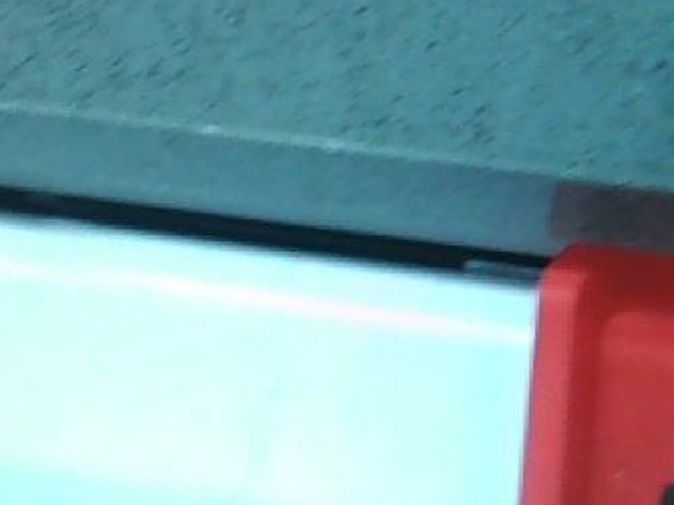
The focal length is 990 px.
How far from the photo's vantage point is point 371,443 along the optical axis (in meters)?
0.356

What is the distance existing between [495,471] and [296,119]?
0.464ft

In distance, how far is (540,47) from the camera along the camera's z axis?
0.311 meters

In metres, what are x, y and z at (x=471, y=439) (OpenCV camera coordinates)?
(0.048, 0.067, 0.352)

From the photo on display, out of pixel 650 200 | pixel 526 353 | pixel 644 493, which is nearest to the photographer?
pixel 650 200

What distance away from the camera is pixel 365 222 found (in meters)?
0.367

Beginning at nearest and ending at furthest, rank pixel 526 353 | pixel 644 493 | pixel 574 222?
pixel 574 222 < pixel 644 493 < pixel 526 353

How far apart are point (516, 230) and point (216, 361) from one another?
0.422 feet

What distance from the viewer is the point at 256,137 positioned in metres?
0.309

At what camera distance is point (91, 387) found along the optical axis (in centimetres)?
38.0

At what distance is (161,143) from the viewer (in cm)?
32.3

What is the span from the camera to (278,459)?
35.7cm

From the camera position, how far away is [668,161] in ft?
0.939

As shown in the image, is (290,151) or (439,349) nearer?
(290,151)

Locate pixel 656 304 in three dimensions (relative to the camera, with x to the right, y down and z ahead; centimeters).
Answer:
(11.4, 1.9, 35.1)

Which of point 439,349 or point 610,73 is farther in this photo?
point 439,349

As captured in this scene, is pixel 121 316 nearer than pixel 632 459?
No

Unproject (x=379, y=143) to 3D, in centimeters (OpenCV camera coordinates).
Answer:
(1.3, -3.3, 30.2)

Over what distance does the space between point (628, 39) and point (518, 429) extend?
0.138m

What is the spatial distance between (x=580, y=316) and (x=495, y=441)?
0.177ft

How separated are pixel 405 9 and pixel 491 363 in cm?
13.1

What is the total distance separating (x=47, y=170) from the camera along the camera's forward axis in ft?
1.167

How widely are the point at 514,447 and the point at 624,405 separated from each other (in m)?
0.042
